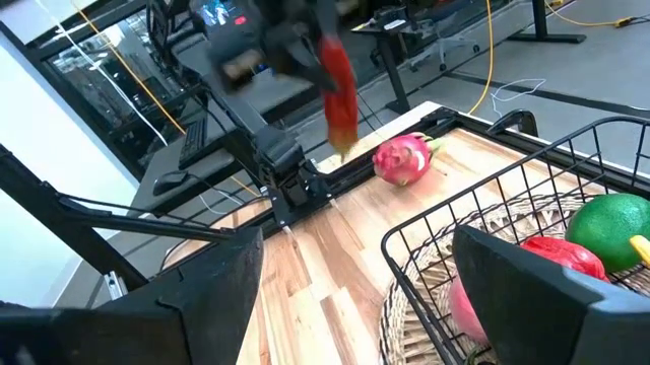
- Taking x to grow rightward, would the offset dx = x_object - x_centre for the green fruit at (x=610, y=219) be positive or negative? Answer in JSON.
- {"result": "positive"}
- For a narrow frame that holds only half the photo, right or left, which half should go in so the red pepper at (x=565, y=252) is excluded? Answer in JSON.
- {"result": "left"}
